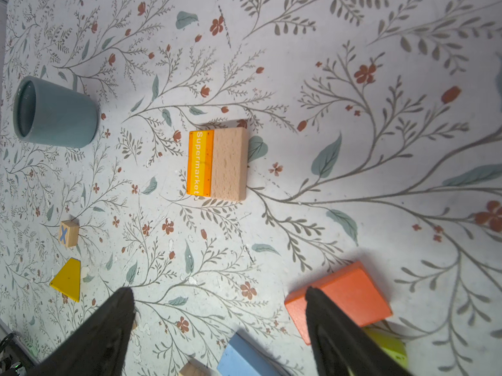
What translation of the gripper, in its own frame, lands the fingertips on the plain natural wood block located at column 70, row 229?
Left 0.221 m, then down 0.121 m, then forward 0.197 m.
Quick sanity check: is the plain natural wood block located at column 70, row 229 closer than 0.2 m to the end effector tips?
No.
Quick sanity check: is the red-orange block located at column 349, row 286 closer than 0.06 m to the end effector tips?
No.
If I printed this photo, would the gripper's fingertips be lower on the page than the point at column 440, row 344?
No.
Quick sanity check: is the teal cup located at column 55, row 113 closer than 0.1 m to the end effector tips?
No.
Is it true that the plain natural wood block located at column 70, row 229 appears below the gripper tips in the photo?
No.
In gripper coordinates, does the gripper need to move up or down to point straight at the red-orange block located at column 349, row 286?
Down.
